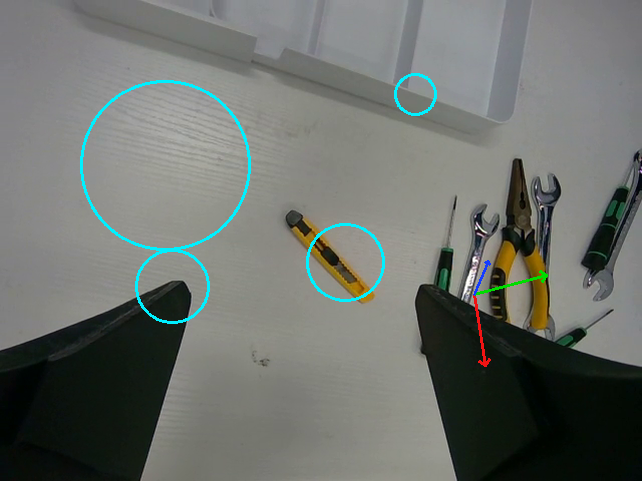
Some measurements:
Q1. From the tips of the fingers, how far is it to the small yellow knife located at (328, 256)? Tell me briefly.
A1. 171 millimeters away.

